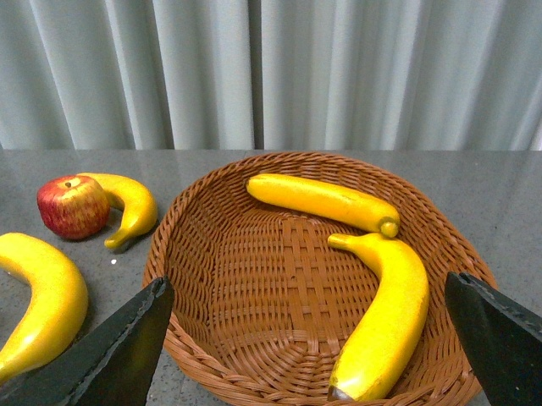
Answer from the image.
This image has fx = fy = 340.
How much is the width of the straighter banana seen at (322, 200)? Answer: 40 millimetres
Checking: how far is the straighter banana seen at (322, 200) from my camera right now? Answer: 380 millimetres
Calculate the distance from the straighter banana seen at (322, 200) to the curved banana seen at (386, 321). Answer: 174 millimetres
